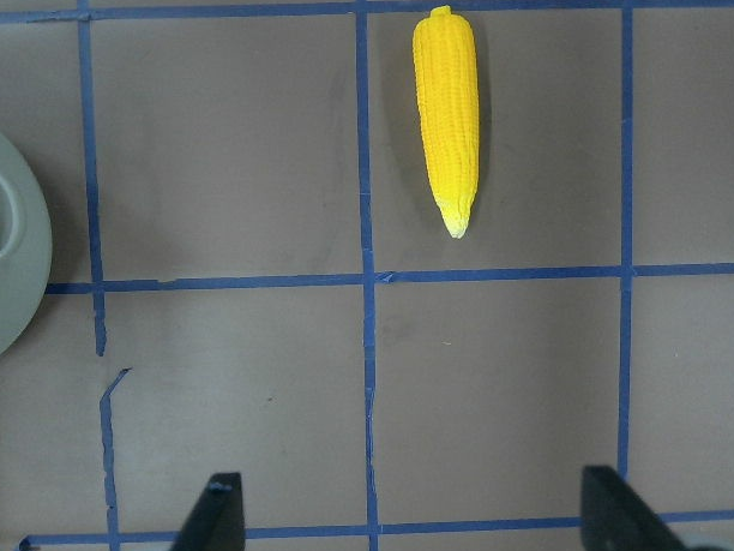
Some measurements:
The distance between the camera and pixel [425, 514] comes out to 52.5 cm.
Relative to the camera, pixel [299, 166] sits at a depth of 49.4 cm.
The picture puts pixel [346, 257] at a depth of 50.2 cm.
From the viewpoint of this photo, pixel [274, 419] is 51.4 cm away.
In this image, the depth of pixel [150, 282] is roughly 50.0 cm.
